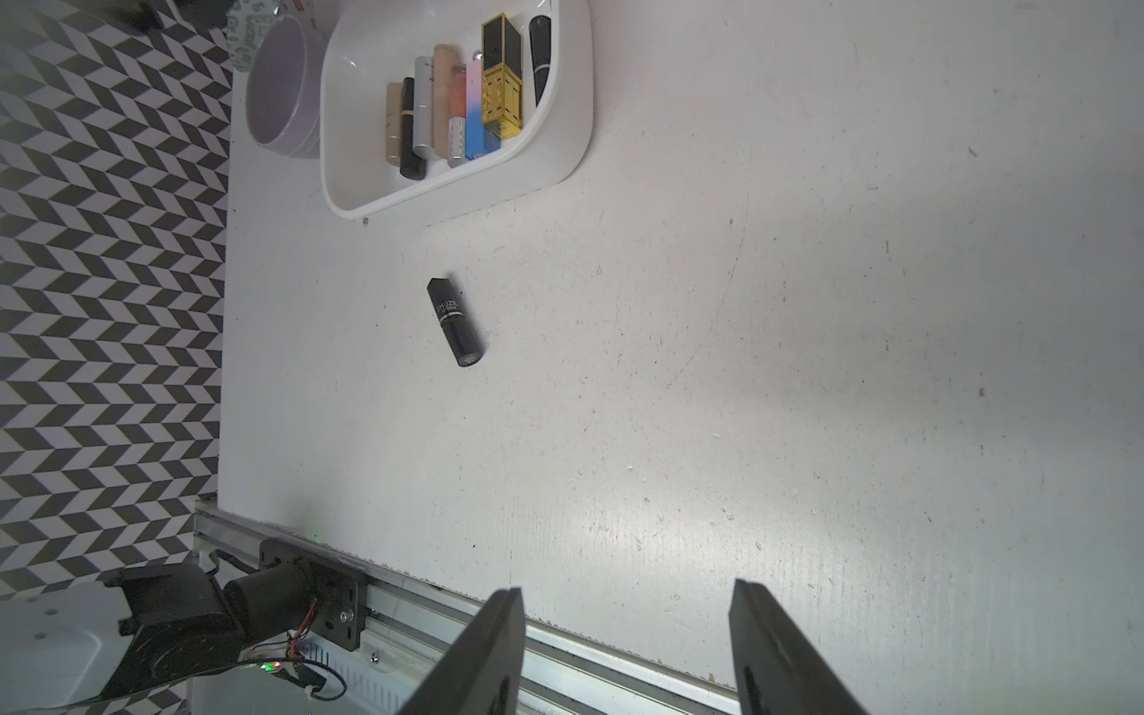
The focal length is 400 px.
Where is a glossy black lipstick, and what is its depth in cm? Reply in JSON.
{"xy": [454, 323], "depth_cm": 31.7}
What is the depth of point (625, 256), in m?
0.270
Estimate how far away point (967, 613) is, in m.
0.189
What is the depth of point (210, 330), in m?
0.590
